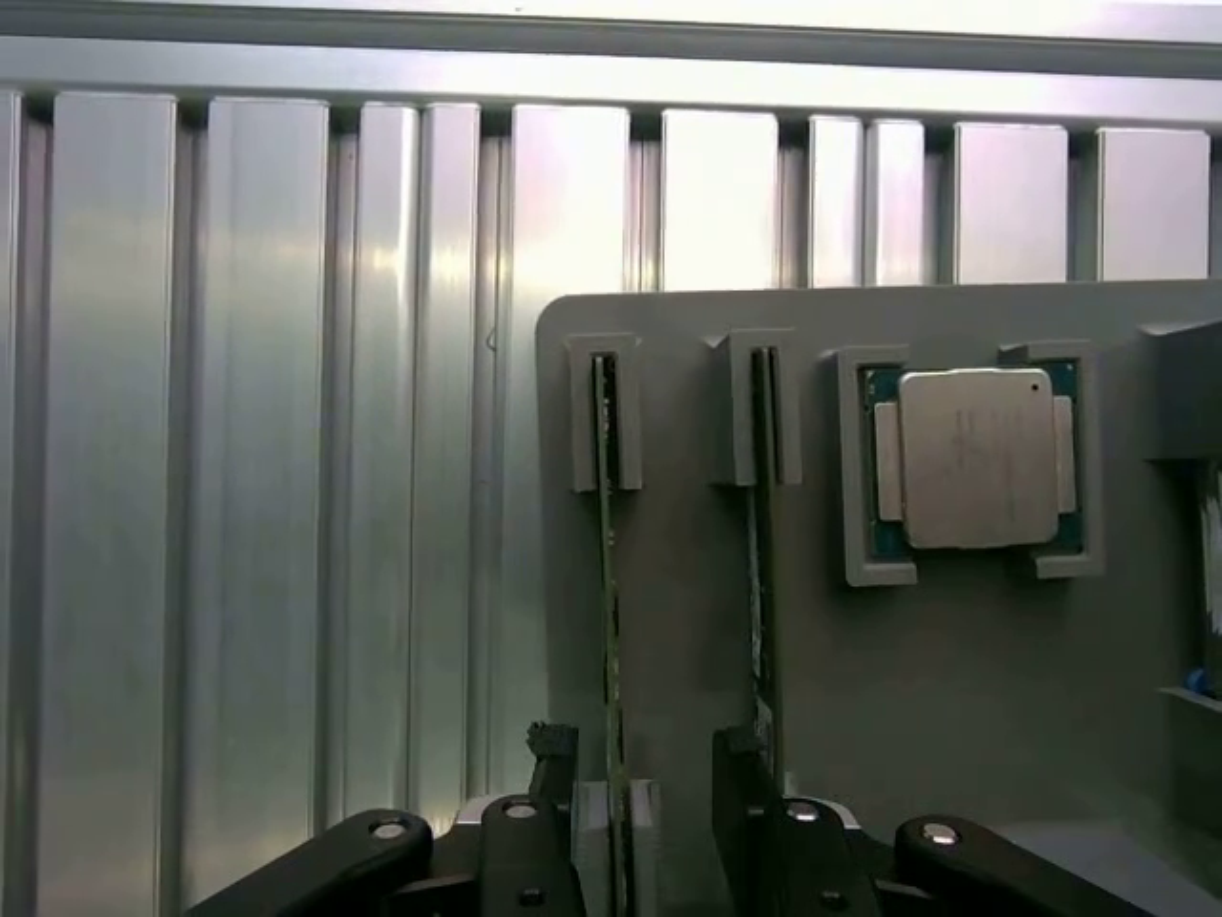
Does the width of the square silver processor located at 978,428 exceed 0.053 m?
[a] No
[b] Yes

[a] No

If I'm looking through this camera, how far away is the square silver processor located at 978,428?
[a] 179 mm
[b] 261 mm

[a] 179 mm

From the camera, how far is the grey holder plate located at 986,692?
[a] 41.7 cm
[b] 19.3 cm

[b] 19.3 cm

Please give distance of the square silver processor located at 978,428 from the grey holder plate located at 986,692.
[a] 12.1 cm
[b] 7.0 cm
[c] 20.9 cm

[b] 7.0 cm

